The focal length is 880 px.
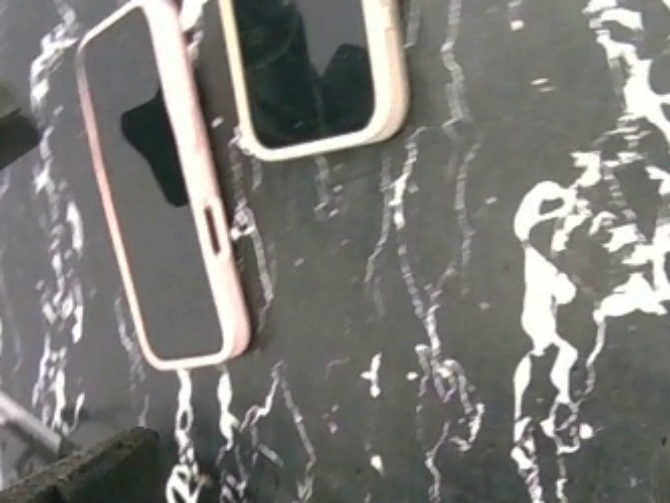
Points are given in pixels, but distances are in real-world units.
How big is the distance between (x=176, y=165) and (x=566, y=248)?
186 millimetres

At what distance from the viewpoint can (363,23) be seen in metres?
0.283

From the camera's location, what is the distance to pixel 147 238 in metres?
0.403

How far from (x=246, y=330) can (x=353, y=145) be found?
4.31 inches

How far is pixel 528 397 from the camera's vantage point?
0.266 m

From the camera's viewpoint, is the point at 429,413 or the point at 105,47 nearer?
the point at 429,413

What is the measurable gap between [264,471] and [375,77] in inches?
7.37

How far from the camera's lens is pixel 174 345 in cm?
40.6

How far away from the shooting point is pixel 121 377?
468 mm

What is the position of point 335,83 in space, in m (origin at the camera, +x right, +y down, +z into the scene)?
(0.001, -0.054, 0.296)

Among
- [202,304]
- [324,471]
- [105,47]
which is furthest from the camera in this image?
[105,47]

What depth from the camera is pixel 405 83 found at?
0.934 feet

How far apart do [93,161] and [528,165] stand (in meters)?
0.263

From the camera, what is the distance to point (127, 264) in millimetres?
423

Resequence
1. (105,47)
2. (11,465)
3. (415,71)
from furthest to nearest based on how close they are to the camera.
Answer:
(11,465) → (105,47) → (415,71)

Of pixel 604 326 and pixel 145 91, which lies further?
pixel 145 91

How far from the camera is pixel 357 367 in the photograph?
326mm

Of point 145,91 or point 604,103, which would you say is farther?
point 145,91

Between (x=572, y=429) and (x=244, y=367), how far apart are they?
16.8 cm

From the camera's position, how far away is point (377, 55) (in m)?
0.280

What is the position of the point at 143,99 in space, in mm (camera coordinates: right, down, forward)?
(-78, -62, 386)

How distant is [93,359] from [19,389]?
0.114m

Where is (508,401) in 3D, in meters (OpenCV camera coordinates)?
(0.056, 0.048, 0.273)
